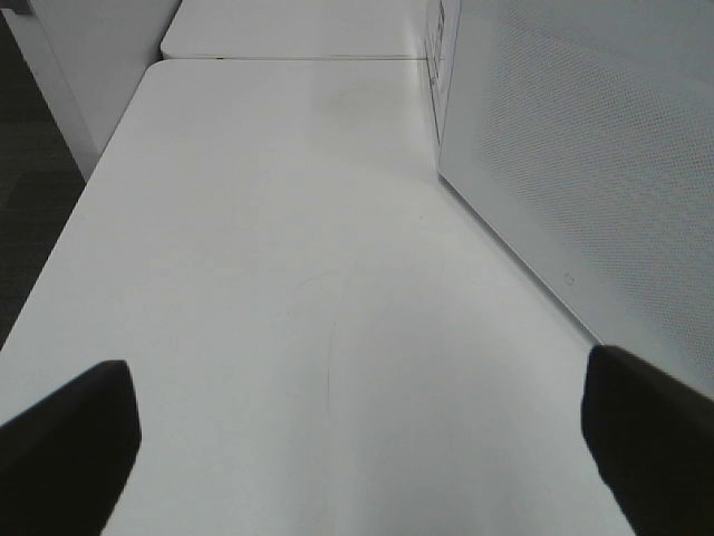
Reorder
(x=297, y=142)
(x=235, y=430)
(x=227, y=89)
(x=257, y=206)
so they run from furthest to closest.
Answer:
(x=227, y=89) → (x=297, y=142) → (x=257, y=206) → (x=235, y=430)

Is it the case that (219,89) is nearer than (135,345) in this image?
No

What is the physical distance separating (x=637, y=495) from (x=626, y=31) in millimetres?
272

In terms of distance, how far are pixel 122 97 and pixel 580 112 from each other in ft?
1.655

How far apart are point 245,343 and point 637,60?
0.320 meters

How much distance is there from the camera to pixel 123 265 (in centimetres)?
48.1

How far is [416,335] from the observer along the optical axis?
0.430 metres

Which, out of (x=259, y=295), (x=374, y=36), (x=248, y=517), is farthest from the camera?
(x=374, y=36)

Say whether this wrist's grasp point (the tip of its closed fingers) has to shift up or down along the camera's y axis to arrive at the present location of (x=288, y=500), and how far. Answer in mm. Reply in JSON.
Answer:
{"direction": "down", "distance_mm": 129}

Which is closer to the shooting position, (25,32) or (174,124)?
(25,32)

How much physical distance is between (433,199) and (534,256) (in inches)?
4.85

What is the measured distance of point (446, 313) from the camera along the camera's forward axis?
17.52 inches

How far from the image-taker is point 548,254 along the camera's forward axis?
436mm

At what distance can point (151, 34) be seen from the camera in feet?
2.346

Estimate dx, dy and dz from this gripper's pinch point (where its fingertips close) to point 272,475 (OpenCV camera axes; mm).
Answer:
(-53, 117, 237)

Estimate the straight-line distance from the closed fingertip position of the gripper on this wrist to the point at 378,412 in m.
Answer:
0.280

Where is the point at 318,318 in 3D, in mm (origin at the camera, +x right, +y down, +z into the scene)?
(-29, 60, 441)

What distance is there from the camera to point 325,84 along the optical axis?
0.678 meters

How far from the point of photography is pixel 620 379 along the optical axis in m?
0.105

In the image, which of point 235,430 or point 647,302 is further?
point 235,430

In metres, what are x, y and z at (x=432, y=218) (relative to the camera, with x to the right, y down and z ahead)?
(0.073, -0.024, 0.520)

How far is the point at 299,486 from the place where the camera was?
1.159ft

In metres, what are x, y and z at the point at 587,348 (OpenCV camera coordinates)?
(0.177, 0.080, 0.422)

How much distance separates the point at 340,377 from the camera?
0.405m

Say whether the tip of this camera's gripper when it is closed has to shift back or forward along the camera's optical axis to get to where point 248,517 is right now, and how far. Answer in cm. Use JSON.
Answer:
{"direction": "forward", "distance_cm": 22.0}

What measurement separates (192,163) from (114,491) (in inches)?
19.66

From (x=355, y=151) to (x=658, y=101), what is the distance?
0.335m
